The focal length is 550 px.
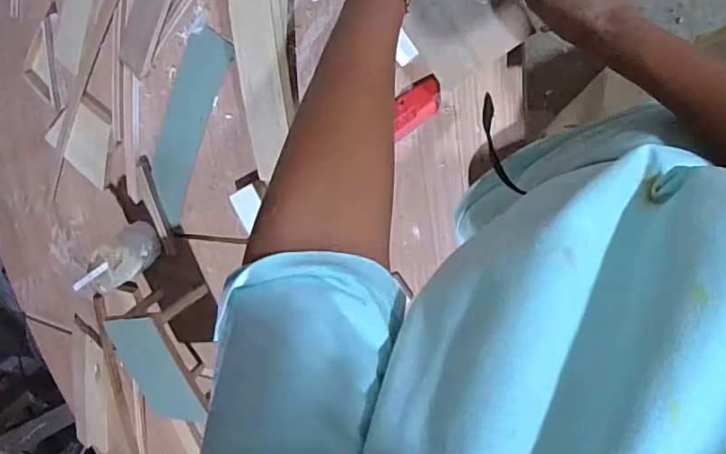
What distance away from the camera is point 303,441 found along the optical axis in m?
0.184

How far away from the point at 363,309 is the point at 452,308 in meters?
0.037

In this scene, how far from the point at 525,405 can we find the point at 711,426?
0.066 metres

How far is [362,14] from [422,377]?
22.9cm

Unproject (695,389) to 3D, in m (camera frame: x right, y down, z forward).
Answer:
(0.106, 0.056, 0.152)

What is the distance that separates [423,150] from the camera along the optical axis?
0.546m

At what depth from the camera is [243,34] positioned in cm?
53.0

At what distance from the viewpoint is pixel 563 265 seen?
8.32 inches

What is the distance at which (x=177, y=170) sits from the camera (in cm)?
71.5

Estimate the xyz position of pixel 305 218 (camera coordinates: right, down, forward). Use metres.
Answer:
(-0.027, -0.004, 0.258)

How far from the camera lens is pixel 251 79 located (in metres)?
0.560

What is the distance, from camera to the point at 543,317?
0.650 feet

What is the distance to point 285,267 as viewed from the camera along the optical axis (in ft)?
0.770

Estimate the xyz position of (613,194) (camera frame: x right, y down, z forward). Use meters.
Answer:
(0.118, -0.015, 0.243)

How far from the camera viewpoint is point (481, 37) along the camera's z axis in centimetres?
43.8
